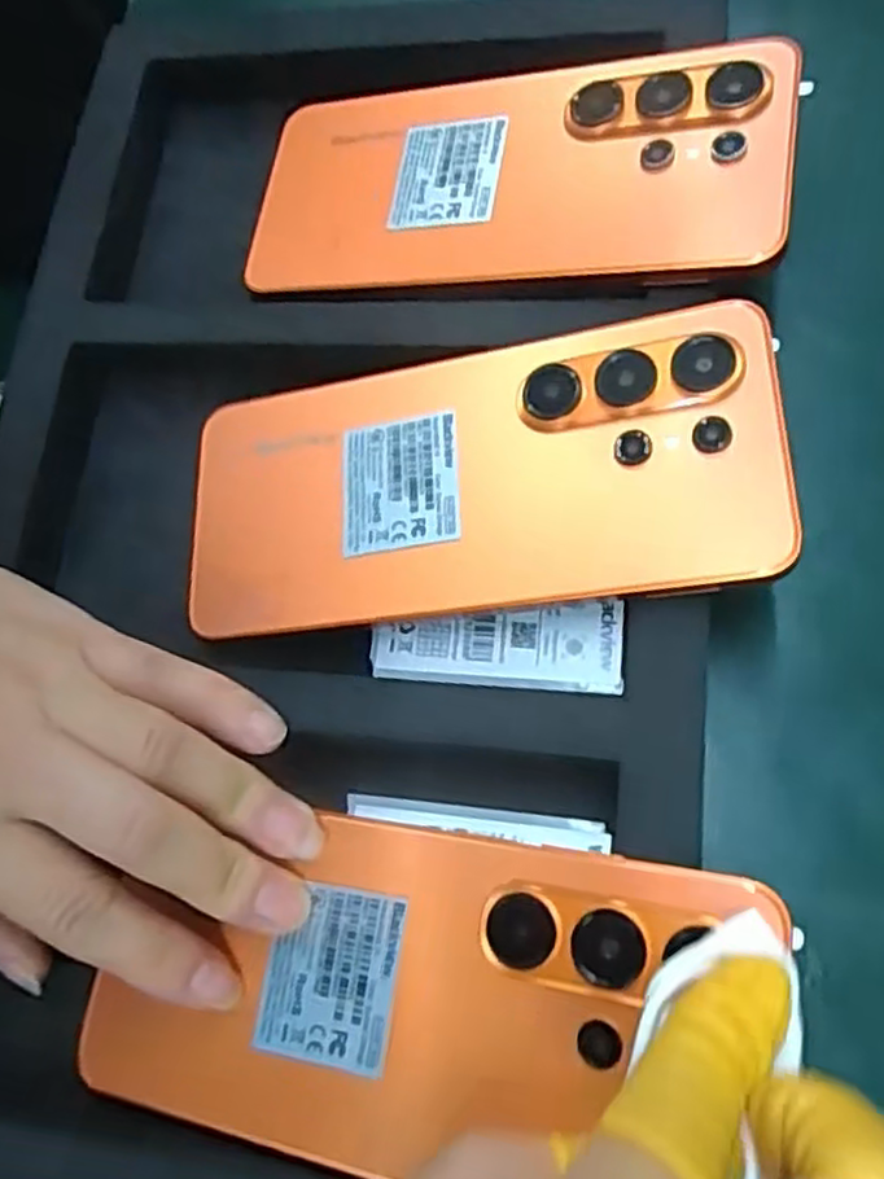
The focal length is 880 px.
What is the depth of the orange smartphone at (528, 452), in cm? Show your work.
Edge pixels: (195, 510), (788, 436)
Real size across the line of sight ~ 16.8 cm
Size in pixels = sqrt((788 - 195)**2 + (510 - 436)**2) = 598 px
Depth = focal length * real size / size in pixels = 880 * 16.8 / 598 = 24.7 cm
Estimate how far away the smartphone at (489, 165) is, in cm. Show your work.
Edge pixels: (264, 189), (797, 147)
Real size across the line of sight ~ 16.5 cm
Size in pixels = sqrt((797 - 264)**2 + (189 - 147)**2) = 535 px
Depth = focal length * real size / size in pixels = 880 * 16.5 / 535 = 27.1 cm
